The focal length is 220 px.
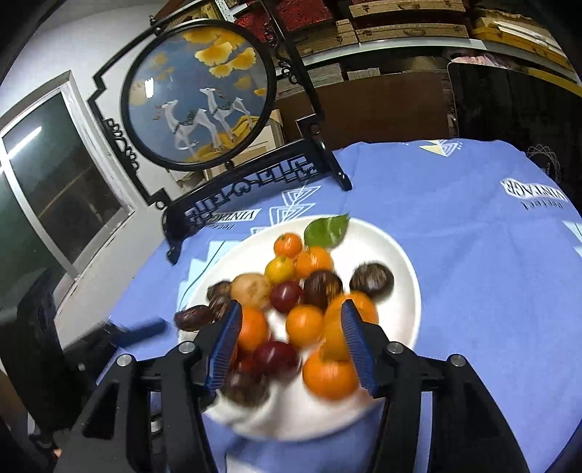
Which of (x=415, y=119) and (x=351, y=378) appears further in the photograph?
(x=415, y=119)

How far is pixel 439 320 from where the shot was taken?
167 millimetres

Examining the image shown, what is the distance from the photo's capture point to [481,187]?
248mm

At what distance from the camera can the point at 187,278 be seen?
356 mm

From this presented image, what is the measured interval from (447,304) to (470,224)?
124mm

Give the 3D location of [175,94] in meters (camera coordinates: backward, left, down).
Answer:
(-0.293, 0.212, -0.278)

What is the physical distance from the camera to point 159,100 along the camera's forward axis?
292 mm

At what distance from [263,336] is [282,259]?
87mm

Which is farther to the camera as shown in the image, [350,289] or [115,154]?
[115,154]

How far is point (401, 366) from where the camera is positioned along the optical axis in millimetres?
63

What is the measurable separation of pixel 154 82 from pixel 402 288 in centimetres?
49.8

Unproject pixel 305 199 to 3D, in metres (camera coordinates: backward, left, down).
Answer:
(-0.409, -0.024, -0.089)

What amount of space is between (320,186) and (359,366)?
0.384m

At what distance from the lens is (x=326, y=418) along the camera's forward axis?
0.125 metres

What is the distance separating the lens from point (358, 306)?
17.0cm

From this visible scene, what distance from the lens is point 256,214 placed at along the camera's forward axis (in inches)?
16.94

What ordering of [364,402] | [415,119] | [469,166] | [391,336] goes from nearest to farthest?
[364,402] < [391,336] < [469,166] < [415,119]
